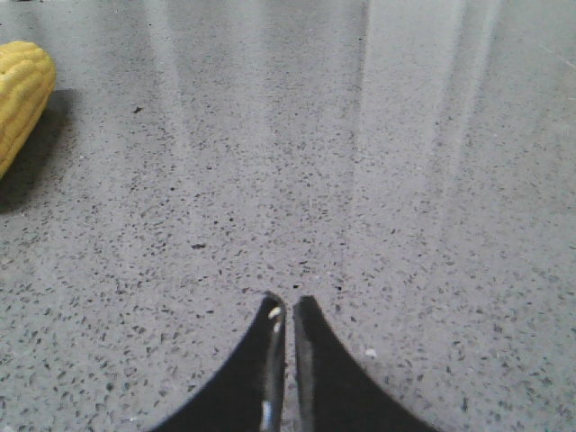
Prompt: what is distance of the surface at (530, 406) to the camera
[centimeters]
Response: 14.5 centimeters.

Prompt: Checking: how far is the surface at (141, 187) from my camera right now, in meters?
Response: 0.245 meters.

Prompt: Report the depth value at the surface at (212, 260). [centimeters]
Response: 19.9 centimeters.

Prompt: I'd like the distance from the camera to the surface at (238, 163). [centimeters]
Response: 26.7 centimeters.

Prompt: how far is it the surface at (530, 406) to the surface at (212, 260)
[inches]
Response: 5.2 inches.

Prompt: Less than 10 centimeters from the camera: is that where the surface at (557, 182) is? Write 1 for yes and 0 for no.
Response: 0

